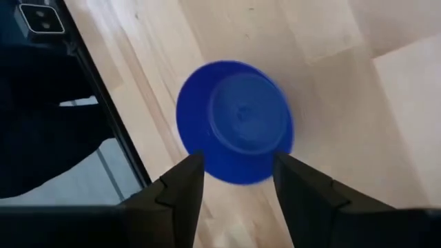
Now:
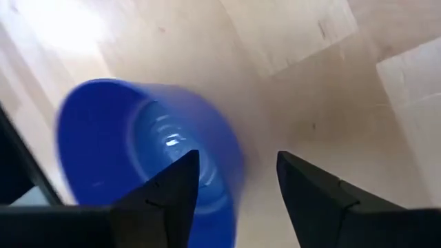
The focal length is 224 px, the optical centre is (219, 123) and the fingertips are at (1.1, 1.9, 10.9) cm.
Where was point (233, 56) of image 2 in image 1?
[291, 52]
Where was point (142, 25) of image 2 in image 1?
[233, 32]
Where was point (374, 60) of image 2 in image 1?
[371, 58]
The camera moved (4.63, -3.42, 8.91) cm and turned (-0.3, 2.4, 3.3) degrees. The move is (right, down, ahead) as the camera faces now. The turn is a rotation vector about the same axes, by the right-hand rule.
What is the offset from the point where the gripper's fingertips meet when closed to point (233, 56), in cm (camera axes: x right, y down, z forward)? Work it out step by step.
In image 1: (291, 52)
Lens distortion: small
Corrected for the turn = (291, 52) rotated by (0.3, -2.4, -3.3) degrees = (277, 48)
Disparity in x = 277 - 233 = 44 px
Pixels from centre = 277 - 219 = 58 px
Depth = (focal length * move right - pixels from centre * move ahead) / disparity = (224 * 4.63 - 58 * 8.91) / 44 = (1037.12 - 516.78) / 44 = 520.34 / 44 = 11.8 cm
Right of the camera = (x - centre x) * depth / focal length = (233 - 219) * 11.8 / 224 = 0.7 cm
Down from the camera = (y - centre y) * depth / focal length = (56 - 123) * 11.8 / 224 = -3.5 cm
From the fingertips = (right, down, depth) - fingertips = (0.7, -3.5, 11.8) - (1.1, 1.9, 10.9) = (-0.4, -5.4, 0.9) cm
If I closed now, would that point be between the fingertips? no
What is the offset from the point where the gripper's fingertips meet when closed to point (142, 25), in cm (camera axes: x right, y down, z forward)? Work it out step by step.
In image 1: (233, 32)
Lens distortion: small
Corrected for the turn = (233, 32) rotated by (0.3, -2.4, -3.3) degrees = (218, 30)
Disparity in x = 218 - 142 = 76 px
Pixels from centre = 218 - 219 = -1 px
Depth = (focal length * move right - pixels from centre * move ahead) / disparity = (224 * 4.63 - (-1) * 8.91) / 76 = (1037.12 - (-8.91)) / 76 = 1046.03 / 76 = 13.8 cm
Right of the camera = (x - centre x) * depth / focal length = (142 - 219) * 13.8 / 224 = -4.7 cm
Down from the camera = (y - centre y) * depth / focal length = (25 - 123) * 13.8 / 224 = -6.0 cm
From the fingertips = (right, down, depth) - fingertips = (-4.7, -6.0, 13.8) - (1.1, 1.9, 10.9) = (-5.8, -7.9, 2.9) cm
If I closed now, would that point be between the fingertips? no
